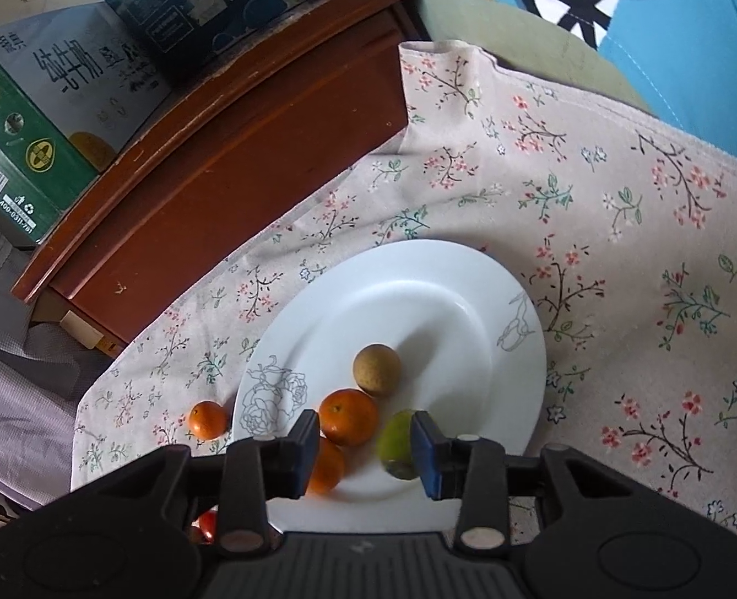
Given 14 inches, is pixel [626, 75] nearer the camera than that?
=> Yes
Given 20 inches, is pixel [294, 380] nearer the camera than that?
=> Yes
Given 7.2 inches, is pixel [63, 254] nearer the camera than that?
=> No
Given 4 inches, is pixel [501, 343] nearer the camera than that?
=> No
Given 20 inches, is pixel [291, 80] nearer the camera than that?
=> Yes
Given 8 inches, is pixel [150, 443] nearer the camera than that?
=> No
